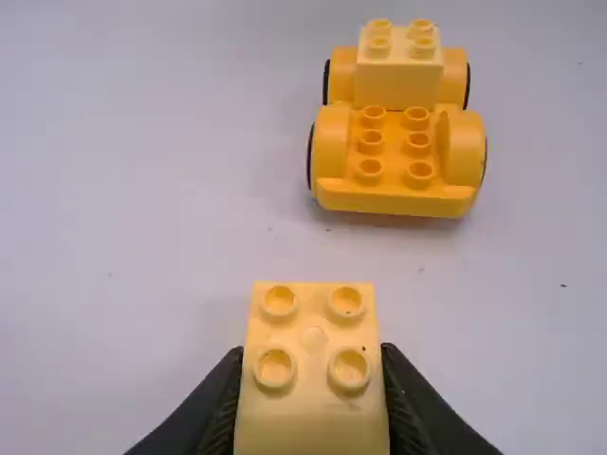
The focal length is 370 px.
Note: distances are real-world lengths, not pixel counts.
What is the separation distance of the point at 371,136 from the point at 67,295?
118 mm

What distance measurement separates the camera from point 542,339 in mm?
106

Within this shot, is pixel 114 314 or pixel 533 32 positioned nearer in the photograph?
pixel 114 314

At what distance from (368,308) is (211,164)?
0.103 meters

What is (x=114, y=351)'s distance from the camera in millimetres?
110

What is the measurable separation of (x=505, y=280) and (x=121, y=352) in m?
0.121

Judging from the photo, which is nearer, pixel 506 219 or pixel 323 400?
pixel 323 400

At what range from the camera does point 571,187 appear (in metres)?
0.144

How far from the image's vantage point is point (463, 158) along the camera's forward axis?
0.385ft

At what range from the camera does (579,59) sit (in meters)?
0.206

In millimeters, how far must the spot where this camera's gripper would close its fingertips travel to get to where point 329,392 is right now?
14

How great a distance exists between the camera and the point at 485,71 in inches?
7.97

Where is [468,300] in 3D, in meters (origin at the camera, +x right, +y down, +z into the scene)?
(0.049, 0.022, 0.115)

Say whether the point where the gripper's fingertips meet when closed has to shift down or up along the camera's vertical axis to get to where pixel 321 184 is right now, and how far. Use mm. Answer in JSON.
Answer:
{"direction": "up", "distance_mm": 50}

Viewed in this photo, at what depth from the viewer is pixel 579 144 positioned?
160 millimetres

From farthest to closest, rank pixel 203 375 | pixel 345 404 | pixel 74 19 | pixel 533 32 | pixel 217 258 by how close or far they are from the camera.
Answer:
1. pixel 74 19
2. pixel 533 32
3. pixel 217 258
4. pixel 203 375
5. pixel 345 404

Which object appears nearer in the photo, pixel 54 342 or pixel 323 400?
pixel 323 400

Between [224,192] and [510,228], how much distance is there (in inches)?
4.33

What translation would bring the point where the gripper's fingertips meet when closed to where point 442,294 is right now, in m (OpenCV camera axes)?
(0.041, -0.014, 0.022)

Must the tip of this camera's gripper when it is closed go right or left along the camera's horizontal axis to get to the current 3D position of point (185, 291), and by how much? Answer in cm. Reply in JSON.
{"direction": "left", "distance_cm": 4.2}

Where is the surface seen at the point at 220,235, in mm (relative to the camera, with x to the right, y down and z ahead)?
(-34, 2, 137)

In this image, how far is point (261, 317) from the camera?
9.3cm

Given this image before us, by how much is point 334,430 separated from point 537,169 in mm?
133

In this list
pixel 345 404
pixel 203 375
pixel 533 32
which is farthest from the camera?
pixel 533 32

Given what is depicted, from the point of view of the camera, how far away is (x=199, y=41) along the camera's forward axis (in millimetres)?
244

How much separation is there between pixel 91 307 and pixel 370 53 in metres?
0.133

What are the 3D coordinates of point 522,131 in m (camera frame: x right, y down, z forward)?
(0.096, -0.046, 0.168)
